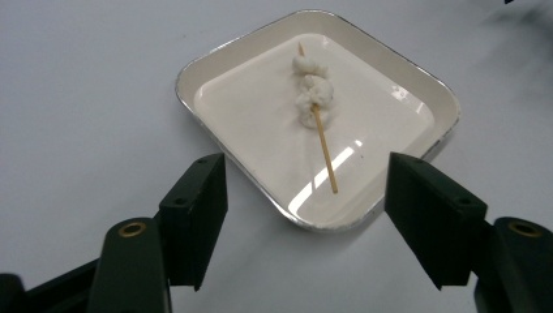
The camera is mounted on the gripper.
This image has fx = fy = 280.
How much distance separates the camera from point (510,119) in millimeters? Reply in plain English.
It's about 209 mm away.
Out of point (95,17) and the skewer @ (316,97), which one is the farther away? Reply in plain English.
I think point (95,17).
Distance of the tray @ (196,72) from the lens in millimeters? Reply in plain English.
Depth: 196 mm.
From where the camera sits, does point (241,240) lie nearer than point (527,142)? (Y/N)
Y
Roughly how far is the skewer @ (316,97) from the tray @ (196,72) in the actual scene in millimeters? Reply in plain English.
Just about 85 mm.
What depth does the camera see point (91,155) at in millimeters? Reply in plain English.
Roughly 172 mm from the viewpoint.
